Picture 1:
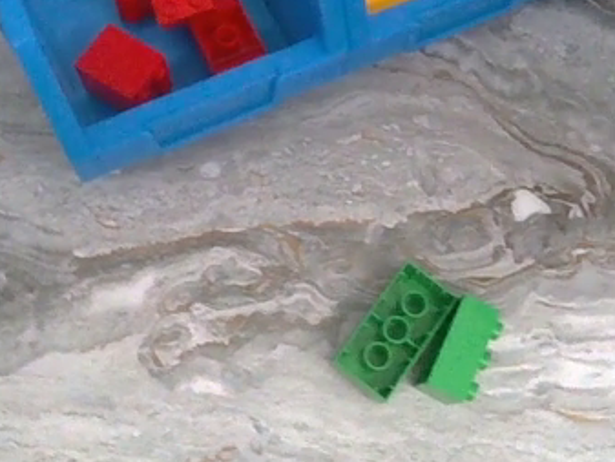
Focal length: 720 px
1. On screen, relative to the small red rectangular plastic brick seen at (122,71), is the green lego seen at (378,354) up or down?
down
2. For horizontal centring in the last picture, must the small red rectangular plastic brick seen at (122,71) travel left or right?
right
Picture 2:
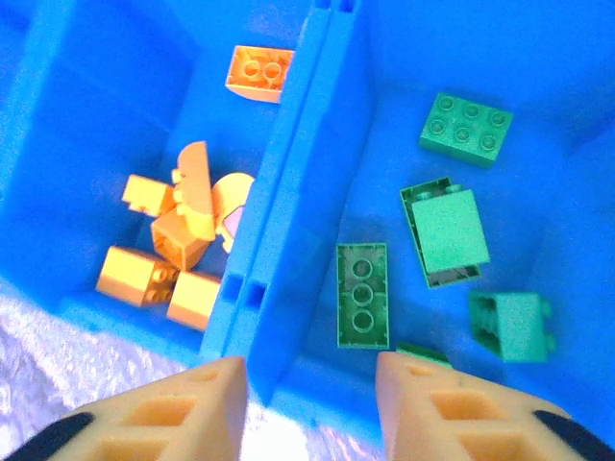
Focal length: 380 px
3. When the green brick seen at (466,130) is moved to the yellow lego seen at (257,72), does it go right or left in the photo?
left
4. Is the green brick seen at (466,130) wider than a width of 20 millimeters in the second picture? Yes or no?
yes
